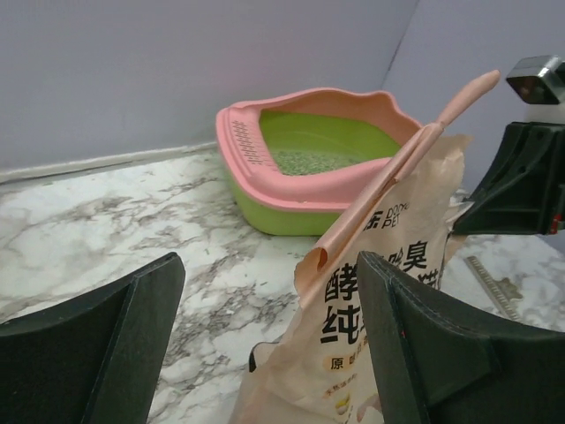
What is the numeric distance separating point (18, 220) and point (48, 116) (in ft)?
0.496

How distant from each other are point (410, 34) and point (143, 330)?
3.081 feet

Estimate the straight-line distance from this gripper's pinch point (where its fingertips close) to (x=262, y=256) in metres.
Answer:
0.333

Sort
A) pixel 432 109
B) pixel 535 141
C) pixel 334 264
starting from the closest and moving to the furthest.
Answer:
pixel 334 264 → pixel 535 141 → pixel 432 109

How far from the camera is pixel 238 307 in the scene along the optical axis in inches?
16.14

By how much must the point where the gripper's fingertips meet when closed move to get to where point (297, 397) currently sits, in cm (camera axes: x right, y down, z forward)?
(1.4, 9.6, 7.0)

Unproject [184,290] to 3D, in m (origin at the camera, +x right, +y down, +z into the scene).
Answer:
(-0.120, 0.087, 0.410)

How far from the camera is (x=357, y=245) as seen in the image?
0.196 metres

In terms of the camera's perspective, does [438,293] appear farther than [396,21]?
No

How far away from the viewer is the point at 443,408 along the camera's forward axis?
0.236ft

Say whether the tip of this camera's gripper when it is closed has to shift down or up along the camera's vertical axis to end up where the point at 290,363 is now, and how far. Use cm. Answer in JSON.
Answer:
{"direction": "down", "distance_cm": 7.1}

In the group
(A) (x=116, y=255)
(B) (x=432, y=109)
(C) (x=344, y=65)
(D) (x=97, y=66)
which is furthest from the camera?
(B) (x=432, y=109)

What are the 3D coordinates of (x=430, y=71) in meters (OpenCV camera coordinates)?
(0.347, -0.346, 0.823)

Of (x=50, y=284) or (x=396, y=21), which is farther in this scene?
(x=396, y=21)

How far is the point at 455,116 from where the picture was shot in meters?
0.187

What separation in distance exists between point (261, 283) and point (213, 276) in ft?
0.203

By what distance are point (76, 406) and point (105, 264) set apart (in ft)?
1.238

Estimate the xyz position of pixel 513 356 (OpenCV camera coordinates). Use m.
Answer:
(0.032, 0.020, 0.049)

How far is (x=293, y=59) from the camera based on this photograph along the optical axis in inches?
26.74

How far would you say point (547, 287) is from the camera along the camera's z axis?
1.921 ft

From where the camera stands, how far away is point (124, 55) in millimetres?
483

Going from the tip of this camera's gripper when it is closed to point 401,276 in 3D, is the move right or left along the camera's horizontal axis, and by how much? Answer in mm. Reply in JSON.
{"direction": "right", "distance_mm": 44}

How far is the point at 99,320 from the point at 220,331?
1.049 ft

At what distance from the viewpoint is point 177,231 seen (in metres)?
0.476

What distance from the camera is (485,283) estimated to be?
54.7 cm

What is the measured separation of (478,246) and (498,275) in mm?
65

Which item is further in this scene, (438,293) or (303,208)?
(303,208)
